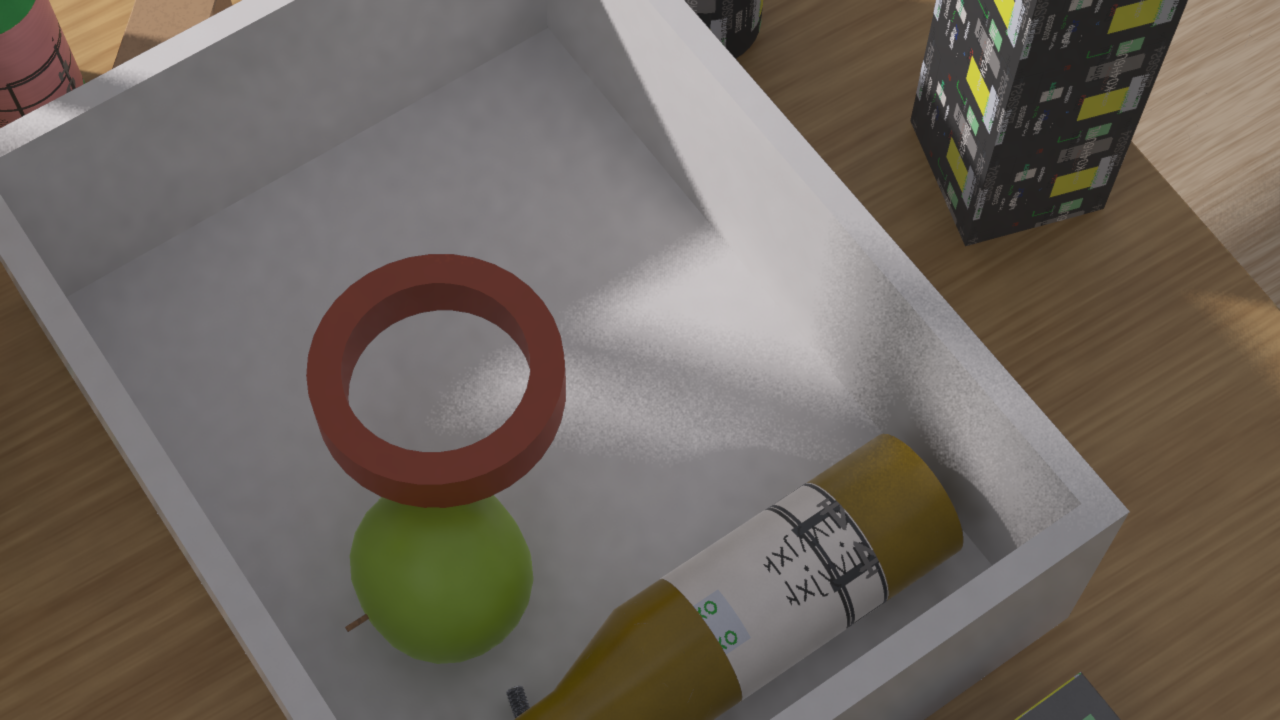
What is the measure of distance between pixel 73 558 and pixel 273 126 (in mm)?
217

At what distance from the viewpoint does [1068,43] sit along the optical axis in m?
0.793

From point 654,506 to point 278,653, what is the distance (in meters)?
0.210

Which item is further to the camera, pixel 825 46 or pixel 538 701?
pixel 825 46

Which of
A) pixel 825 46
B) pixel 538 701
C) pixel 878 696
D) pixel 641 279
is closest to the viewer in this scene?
pixel 878 696

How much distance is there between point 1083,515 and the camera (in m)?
0.737

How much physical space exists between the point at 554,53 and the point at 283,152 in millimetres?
146

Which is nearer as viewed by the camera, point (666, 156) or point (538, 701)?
point (538, 701)

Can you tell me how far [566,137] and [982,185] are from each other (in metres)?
0.206

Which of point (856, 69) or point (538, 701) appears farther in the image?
point (856, 69)

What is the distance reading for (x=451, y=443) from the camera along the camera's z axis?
87.9 cm

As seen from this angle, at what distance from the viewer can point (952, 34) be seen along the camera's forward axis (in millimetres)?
865

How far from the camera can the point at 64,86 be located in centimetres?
92.8

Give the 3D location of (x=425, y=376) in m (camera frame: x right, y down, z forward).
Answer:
(-0.098, 0.008, 0.894)

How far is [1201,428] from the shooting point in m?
0.885

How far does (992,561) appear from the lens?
0.849 metres

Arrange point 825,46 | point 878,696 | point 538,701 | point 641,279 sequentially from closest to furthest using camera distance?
1. point 878,696
2. point 538,701
3. point 641,279
4. point 825,46

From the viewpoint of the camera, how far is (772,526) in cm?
80.1

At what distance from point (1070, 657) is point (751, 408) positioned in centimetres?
17.8

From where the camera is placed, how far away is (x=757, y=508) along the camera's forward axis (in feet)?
2.836

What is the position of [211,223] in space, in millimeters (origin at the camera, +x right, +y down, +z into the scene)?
(-204, -65, 931)

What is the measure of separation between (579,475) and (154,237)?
234 millimetres

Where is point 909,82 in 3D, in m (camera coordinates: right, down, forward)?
(0.134, -0.138, 0.971)
